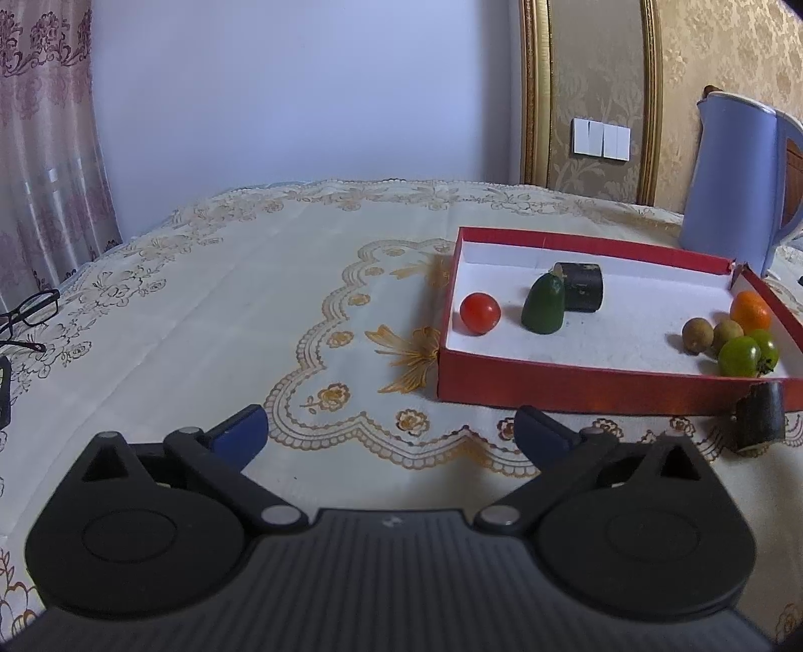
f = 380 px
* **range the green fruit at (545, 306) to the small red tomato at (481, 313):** 45 mm
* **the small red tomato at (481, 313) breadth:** 26 mm
